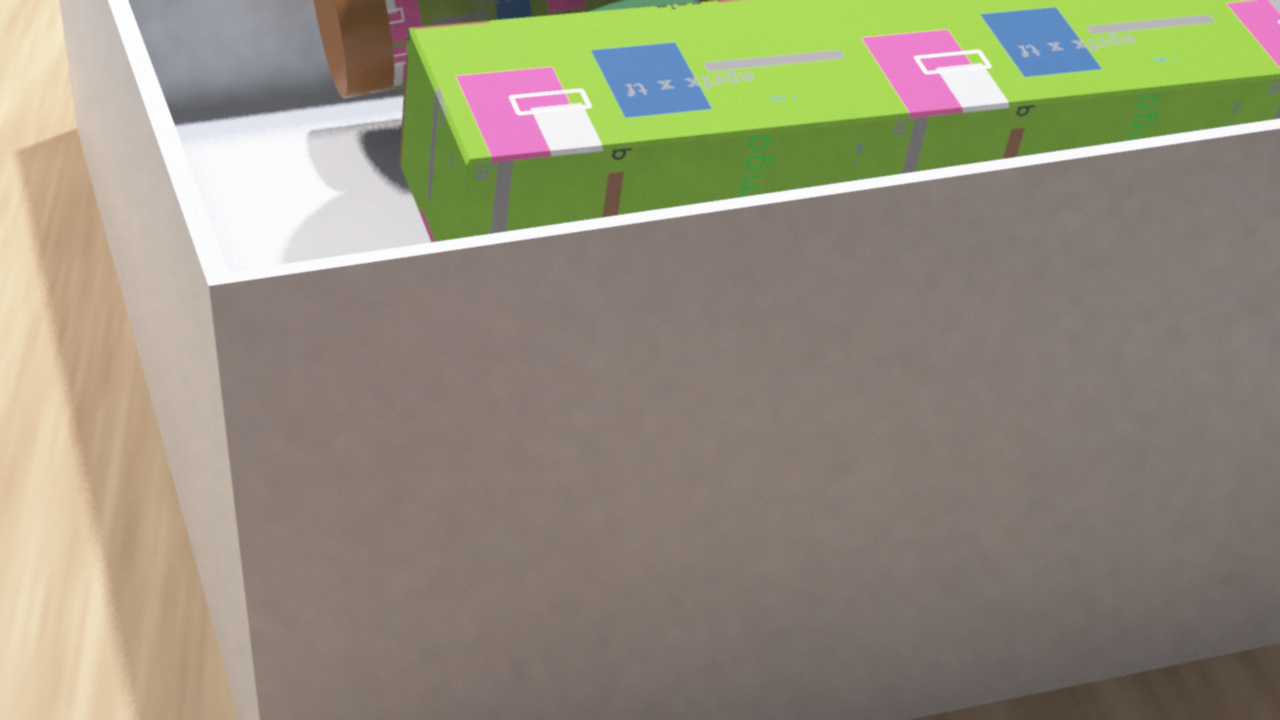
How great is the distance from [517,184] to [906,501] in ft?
0.321

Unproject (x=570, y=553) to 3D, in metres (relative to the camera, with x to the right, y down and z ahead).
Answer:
(-0.013, 0.036, 0.461)

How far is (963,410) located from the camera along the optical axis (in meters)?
0.473

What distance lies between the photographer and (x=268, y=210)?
739 millimetres

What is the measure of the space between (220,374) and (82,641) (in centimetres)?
13.7

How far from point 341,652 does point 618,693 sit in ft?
0.188

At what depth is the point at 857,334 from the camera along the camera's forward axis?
458mm

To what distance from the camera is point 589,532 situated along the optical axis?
46.0cm

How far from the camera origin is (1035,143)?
1.653 feet

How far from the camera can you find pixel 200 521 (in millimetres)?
528

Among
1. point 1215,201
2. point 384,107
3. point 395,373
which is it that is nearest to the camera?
point 395,373

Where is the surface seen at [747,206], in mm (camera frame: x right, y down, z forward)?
(19, -28, 440)

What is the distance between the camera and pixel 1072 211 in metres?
0.461

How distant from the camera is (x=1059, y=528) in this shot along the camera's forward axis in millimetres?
493

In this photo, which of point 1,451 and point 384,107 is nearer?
point 1,451

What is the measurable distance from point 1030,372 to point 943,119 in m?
0.055

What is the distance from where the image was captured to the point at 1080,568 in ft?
1.636

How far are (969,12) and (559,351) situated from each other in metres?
0.134

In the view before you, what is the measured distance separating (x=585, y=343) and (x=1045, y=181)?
0.092 metres

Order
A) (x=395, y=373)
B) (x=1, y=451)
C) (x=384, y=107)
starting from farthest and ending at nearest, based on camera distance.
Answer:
(x=384, y=107) > (x=1, y=451) > (x=395, y=373)

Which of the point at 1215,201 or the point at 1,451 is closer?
the point at 1215,201

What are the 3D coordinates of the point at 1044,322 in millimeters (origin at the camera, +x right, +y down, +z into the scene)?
(78, -7, 470)
